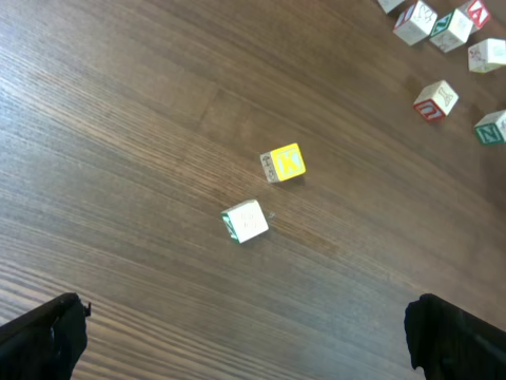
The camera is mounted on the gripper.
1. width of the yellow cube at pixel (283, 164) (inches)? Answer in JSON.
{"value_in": 1.5}
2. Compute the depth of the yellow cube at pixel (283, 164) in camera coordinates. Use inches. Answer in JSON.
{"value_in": 12.7}
